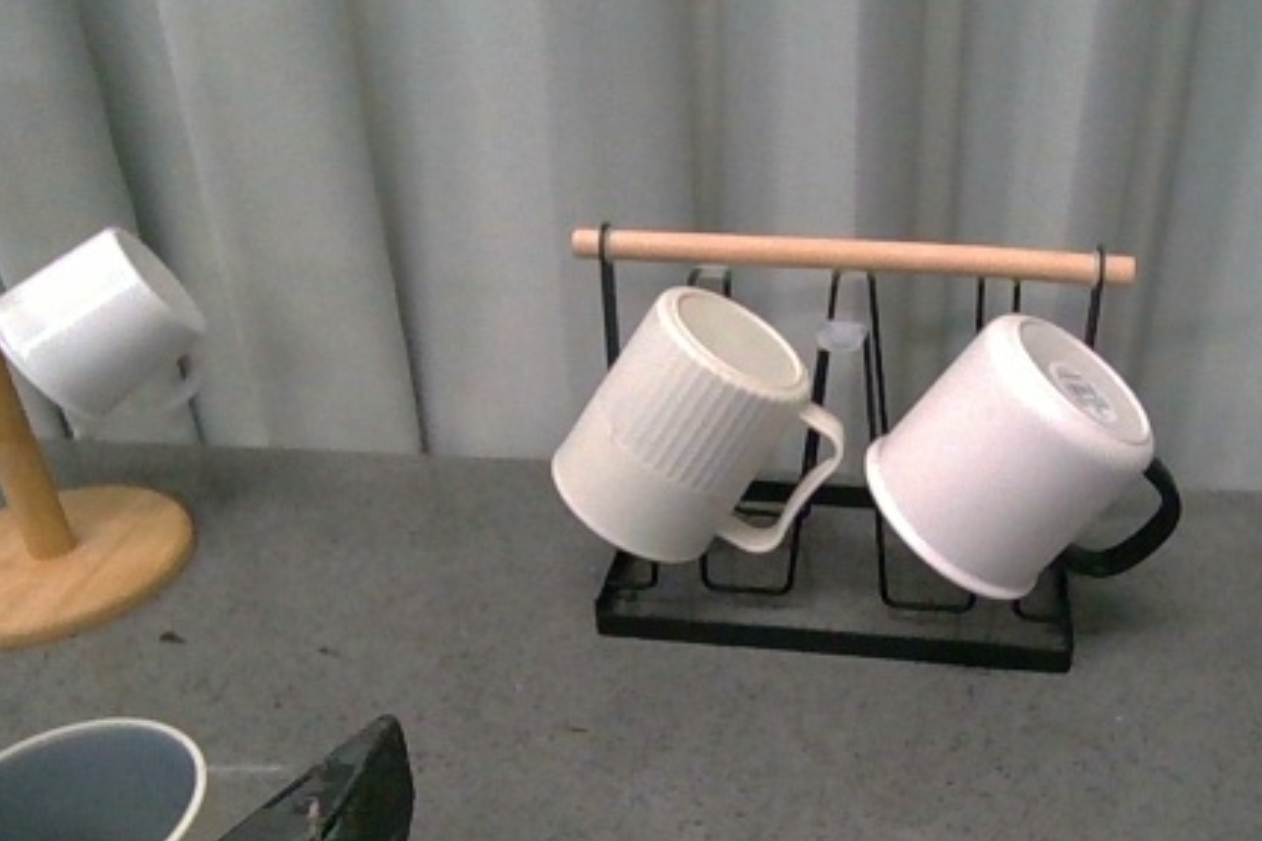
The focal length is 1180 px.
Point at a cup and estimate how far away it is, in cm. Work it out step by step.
Pixel: (691, 411)
Edge pixels: (632, 553), (778, 335)
Apparent span = √((778 − 632)² + (553 − 335)²) = 262 px
Real span ≈ 11.4 cm
Depth = focal length × real span / apparent span = 1180 × 11.4 / 262 = 51.3 cm
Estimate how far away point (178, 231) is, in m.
0.662
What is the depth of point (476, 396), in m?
0.709
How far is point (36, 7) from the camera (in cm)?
58.4
